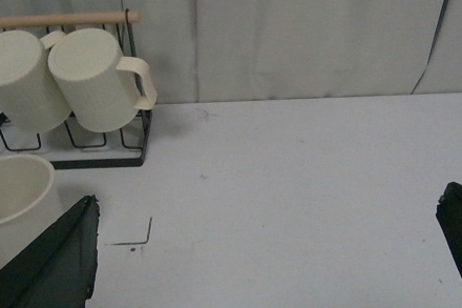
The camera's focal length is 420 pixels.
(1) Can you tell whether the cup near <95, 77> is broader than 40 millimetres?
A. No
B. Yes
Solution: B.
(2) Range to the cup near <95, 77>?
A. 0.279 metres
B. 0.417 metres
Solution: B.
